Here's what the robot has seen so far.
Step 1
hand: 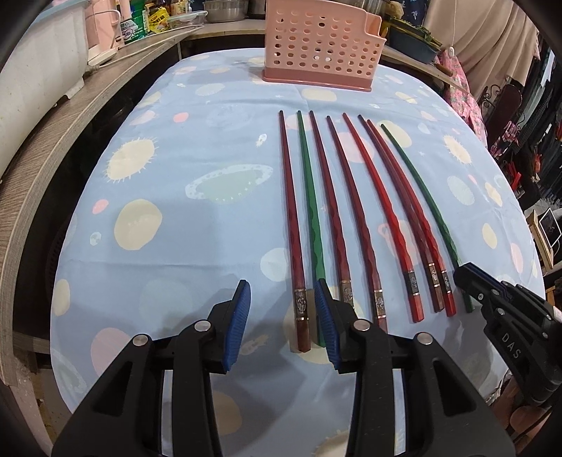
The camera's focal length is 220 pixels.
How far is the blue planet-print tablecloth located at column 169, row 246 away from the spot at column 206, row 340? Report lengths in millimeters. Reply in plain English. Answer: The direct distance between the blue planet-print tablecloth located at column 169, row 246 and the spot at column 206, row 340 works out to 95 millimetres.
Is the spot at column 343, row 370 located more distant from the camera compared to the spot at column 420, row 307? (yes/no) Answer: no
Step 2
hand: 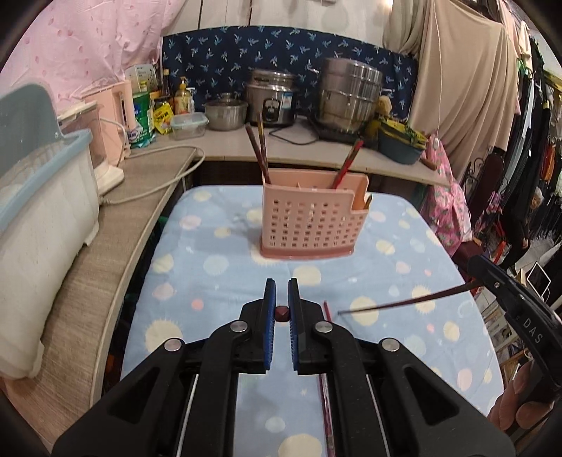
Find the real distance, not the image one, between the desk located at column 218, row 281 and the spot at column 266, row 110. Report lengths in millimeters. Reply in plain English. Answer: The Euclidean distance from the desk located at column 218, row 281 to the spot at column 266, row 110 measures 750 millimetres.
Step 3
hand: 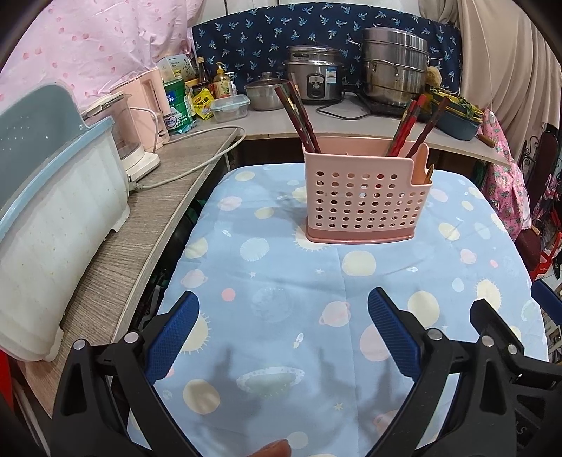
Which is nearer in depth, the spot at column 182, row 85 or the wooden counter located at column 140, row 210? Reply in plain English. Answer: Of the spot at column 182, row 85 and the wooden counter located at column 140, row 210, nearest the camera position is the wooden counter located at column 140, row 210.
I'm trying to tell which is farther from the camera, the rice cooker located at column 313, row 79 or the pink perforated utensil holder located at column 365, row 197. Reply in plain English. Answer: Out of the rice cooker located at column 313, row 79 and the pink perforated utensil holder located at column 365, row 197, the one further from the camera is the rice cooker.
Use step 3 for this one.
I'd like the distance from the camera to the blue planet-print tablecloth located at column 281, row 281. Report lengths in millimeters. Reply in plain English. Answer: The distance between the lens and the blue planet-print tablecloth located at column 281, row 281 is 290 millimetres.
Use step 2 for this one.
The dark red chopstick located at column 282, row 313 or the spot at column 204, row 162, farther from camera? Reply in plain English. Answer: Comparing how far the dark red chopstick located at column 282, row 313 and the spot at column 204, row 162 are from the camera, the farther is the spot at column 204, row 162.
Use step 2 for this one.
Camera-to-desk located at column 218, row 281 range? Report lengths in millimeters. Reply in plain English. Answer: From the look of it, the desk located at column 218, row 281 is 340 millimetres from the camera.
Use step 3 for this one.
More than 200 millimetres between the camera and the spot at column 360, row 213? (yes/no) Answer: yes
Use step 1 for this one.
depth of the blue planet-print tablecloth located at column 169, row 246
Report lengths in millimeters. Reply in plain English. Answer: The blue planet-print tablecloth located at column 169, row 246 lies at roughly 142 millimetres from the camera.
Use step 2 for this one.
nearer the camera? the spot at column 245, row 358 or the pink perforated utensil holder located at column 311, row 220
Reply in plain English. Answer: Checking the spot at column 245, row 358 against the pink perforated utensil holder located at column 311, row 220, the one with less depth is the spot at column 245, row 358.
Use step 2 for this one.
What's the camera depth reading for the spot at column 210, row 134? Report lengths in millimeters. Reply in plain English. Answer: Along the camera's viewing axis, the spot at column 210, row 134 is 770 millimetres out.
